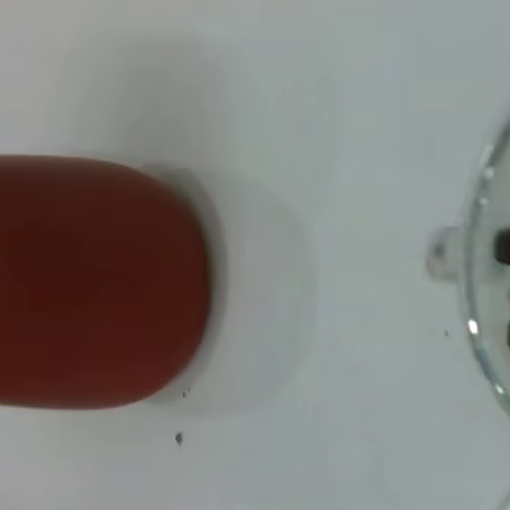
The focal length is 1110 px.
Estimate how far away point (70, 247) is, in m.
0.37
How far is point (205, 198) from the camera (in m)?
0.41
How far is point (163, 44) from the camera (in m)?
0.43
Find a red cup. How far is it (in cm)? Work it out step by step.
Pixel: (50, 276)
Edge pixels: (42, 407), (53, 158)
Apparent size = √((53 - 42)² + (407 - 158)²) = 249 px
Real size ≈ 8.7 cm
Distance from the camera = focal length × real size / apparent size = 1110 × 8.7 / 249 = 38.8 cm
